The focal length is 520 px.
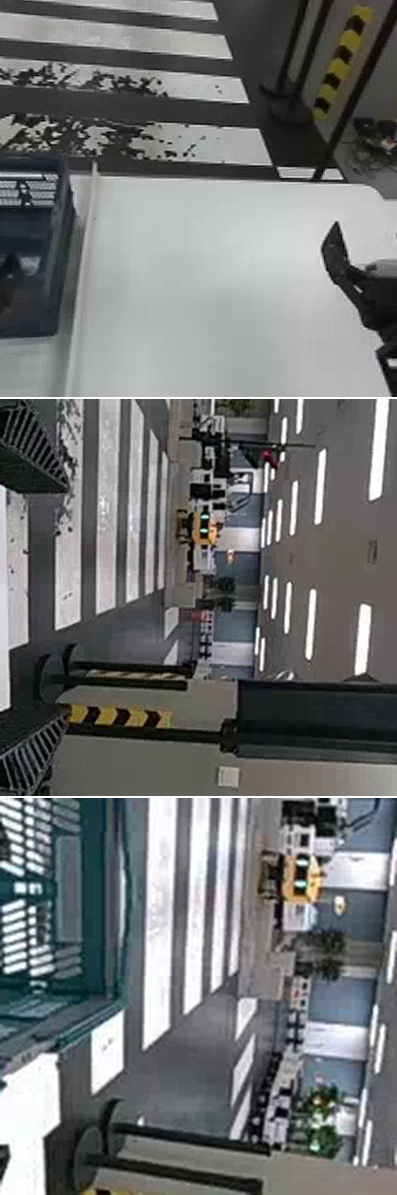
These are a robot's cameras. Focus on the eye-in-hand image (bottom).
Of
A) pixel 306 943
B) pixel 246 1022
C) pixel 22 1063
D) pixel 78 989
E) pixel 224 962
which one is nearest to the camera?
pixel 22 1063

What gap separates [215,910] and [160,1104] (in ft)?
6.593

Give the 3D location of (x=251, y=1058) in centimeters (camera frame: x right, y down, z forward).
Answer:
(89.6, 106.1, 882.3)

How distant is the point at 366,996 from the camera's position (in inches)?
492.84

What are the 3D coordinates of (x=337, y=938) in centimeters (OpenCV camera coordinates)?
(335.4, -138.6, 1254.8)

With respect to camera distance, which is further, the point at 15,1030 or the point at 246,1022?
the point at 246,1022

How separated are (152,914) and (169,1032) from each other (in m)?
0.997

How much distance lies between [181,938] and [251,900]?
9.705 feet

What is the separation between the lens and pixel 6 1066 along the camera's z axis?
0.989 feet

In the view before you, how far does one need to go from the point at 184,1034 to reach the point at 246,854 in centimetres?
287.2

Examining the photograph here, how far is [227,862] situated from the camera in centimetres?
520.1

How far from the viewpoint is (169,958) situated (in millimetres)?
3676

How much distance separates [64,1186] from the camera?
2.410 meters

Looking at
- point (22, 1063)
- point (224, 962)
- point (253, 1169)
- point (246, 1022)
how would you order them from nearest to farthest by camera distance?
point (22, 1063)
point (253, 1169)
point (224, 962)
point (246, 1022)

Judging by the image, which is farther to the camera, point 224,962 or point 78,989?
point 224,962

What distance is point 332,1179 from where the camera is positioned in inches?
113.18

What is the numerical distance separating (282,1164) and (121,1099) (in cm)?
100.7

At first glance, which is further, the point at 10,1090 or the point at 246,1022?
the point at 246,1022

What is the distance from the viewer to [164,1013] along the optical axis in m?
3.682

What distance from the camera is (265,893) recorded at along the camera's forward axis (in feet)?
23.253

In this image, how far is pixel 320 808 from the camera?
903.3 cm

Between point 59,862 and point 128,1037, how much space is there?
2659 millimetres

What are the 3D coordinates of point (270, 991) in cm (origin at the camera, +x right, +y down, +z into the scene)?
(93.5, -6.0, 676.8)
